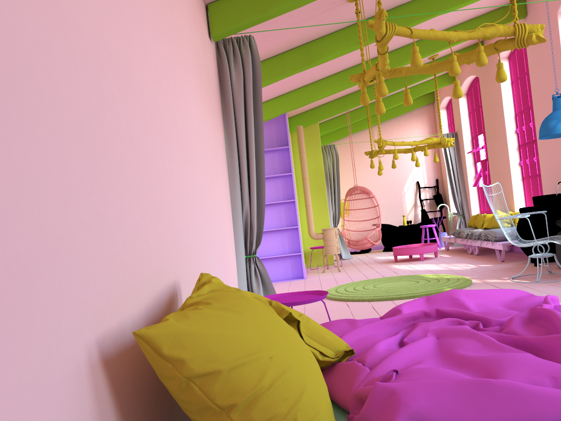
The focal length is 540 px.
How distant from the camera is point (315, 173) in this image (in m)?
11.6

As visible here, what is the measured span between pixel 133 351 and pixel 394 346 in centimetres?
127

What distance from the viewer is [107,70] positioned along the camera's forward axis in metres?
1.94

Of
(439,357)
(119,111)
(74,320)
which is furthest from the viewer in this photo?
(439,357)

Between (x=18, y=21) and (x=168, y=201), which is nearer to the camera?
(x=18, y=21)

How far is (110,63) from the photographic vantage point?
198cm

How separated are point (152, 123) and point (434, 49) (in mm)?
7110

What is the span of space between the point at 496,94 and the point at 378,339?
8.72 m

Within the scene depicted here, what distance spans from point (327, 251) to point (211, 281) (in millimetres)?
7924

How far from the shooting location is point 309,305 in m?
6.44

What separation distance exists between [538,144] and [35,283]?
28.8ft

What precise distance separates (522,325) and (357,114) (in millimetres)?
10558

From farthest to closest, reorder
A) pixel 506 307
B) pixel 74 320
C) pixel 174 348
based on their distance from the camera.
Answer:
pixel 506 307
pixel 174 348
pixel 74 320

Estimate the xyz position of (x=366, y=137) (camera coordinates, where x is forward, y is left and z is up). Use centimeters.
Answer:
(1478, -236, 202)

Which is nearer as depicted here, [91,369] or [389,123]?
[91,369]

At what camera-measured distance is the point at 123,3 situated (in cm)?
224

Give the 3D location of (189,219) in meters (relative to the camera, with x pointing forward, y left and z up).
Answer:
(3.00, 0.51, -0.05)

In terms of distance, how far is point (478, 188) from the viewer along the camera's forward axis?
1234 centimetres

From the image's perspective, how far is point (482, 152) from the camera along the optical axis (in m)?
12.4

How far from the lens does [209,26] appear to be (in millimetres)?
4720

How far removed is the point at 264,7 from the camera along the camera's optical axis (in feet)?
15.0

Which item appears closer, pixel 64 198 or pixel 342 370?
pixel 64 198

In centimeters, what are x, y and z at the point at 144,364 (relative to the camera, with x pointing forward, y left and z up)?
(195, 50, -56)
